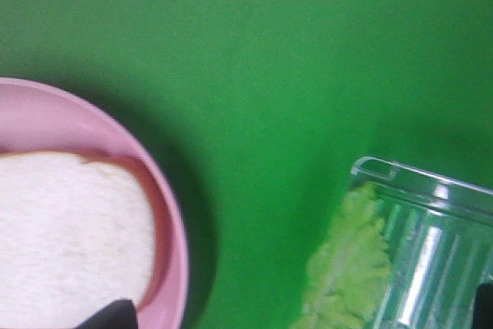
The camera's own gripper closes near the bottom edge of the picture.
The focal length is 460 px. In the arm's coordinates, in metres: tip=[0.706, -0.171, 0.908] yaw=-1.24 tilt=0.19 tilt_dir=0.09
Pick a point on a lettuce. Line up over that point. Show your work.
Lettuce: at (347, 271)
Spot straight below the gripper: (278, 208)
Gap right in the picture ≈ 0.041 m
Gap up in the picture ≈ -0.035 m
Picture right, in the arm's axes = (cos(yaw), sin(yaw)) = (cos(-1.24), sin(-1.24)) = (0.325, -0.946)
Picture up, in the arm's axes = (-sin(yaw), cos(yaw)) = (0.946, 0.325)
Move = gap right * picture right + gap up * picture up = 0.041 * (0.325, -0.946) + (-0.035) * (0.946, 0.325) = (-0.020, -0.050) m
New position = tip + move = (0.706, -0.171) + (-0.020, -0.050) = (0.686, -0.221) m
Distance to move = sqrt((-0.020)^2 + (-0.050)^2) = 0.054 m
Lined up before moving (within 0.02 m)? 0.054 >= 0.02, so no
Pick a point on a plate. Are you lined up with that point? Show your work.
Plate: at (42, 116)
Spot straight below the gripper: (278, 208)
Gap right in the picture ≈ -0.133 m
Gap up in the picture ≈ 0.053 m
Picture right, in the arm's axes = (cos(yaw), sin(yaw)) = (cos(-1.24), sin(-1.24)) = (0.325, -0.946)
Picture up, in the arm's axes = (-sin(yaw), cos(yaw)) = (0.946, 0.325)
Move = gap right * picture right + gap up * picture up = -0.133 * (0.325, -0.946) + 0.053 * (0.946, 0.325) = (0.007, 0.143) m
New position = tip + move = (0.706, -0.171) + (0.007, 0.143) = (0.713, -0.028) m
Distance to move = sqrt(0.007^2 + 0.143^2) = 0.143 m
Lined up (within 0.02 m)? 0.143 >= 0.02, so no
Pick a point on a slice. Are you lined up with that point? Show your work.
Slice: at (84, 218)
Spot straight below the gripper: (278, 208)
Gap right in the picture ≈ -0.106 m
Gap up in the picture ≈ -0.002 m
Picture right, in the arm's axes = (cos(yaw), sin(yaw)) = (cos(-1.24), sin(-1.24)) = (0.325, -0.946)
Picture up, in the arm's axes = (-sin(yaw), cos(yaw)) = (0.946, 0.325)
Move = gap right * picture right + gap up * picture up = -0.106 * (0.325, -0.946) + (-0.002) * (0.946, 0.325) = (-0.036, 0.100) m
New position = tip + move = (0.706, -0.171) + (-0.036, 0.100) = (0.670, -0.071) m
Distance to move = sqrt((-0.036)^2 + 0.100^2) = 0.106 m
Lined up (within 0.02 m)? 0.106 >= 0.02, so no
